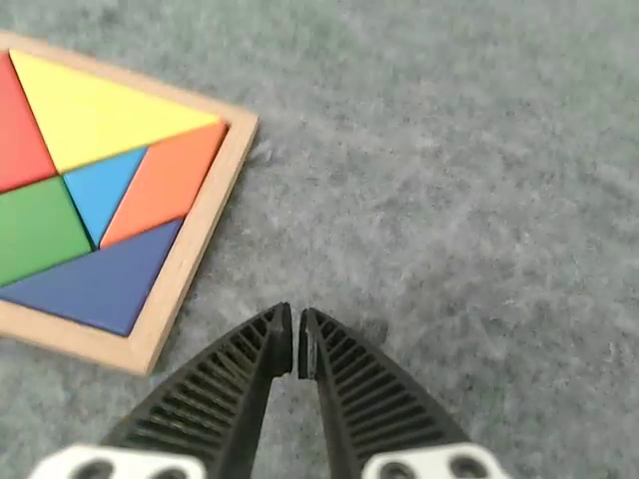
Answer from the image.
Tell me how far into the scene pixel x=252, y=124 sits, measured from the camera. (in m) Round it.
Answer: Close to 0.20 m.
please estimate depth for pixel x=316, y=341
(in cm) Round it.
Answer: About 11 cm from the camera.
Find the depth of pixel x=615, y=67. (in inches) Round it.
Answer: About 11 in.
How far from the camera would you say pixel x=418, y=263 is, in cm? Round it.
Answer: I'd say 19 cm.
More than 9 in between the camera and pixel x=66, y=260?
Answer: no
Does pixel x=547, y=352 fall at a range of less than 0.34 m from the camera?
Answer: yes
